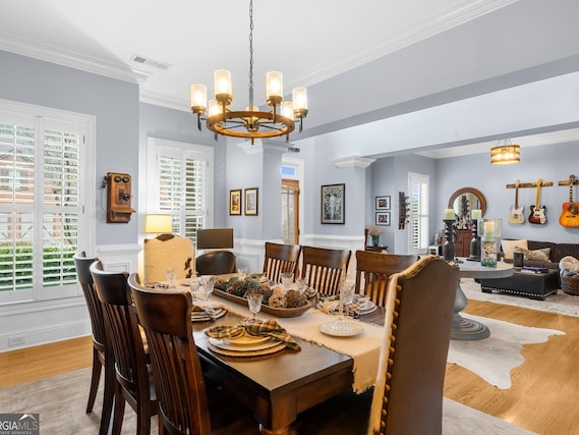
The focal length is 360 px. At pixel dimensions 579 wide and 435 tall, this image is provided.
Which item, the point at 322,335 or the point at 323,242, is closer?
the point at 322,335

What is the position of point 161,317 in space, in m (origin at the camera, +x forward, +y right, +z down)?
(1.13, -0.40, 0.31)

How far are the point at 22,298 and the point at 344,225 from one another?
4631mm

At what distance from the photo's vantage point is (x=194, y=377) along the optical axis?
1130 mm

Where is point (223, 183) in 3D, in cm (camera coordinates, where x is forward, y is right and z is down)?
(547, -99, -50)

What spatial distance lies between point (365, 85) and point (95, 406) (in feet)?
11.1

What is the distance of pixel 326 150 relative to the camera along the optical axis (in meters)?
6.74

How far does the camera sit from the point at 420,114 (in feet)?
17.1

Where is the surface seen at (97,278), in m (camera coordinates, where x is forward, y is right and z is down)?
(1.54, -0.80, 0.26)

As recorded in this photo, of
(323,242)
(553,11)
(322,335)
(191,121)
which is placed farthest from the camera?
(323,242)

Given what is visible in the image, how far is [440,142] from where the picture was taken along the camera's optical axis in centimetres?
498

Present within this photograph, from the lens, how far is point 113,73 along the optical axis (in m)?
3.88

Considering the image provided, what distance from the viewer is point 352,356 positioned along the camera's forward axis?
134 centimetres

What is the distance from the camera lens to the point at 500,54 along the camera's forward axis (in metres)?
2.56

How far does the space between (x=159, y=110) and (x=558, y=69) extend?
14.2 feet

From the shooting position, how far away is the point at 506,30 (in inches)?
99.5

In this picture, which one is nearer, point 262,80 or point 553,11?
point 553,11

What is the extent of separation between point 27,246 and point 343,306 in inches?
125

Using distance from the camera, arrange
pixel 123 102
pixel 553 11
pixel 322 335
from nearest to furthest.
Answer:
1. pixel 322 335
2. pixel 553 11
3. pixel 123 102

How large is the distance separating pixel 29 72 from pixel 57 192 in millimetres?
1130

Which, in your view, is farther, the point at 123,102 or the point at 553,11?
the point at 123,102

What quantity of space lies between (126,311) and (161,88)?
12.1ft

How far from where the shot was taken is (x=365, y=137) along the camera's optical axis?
6.05 meters
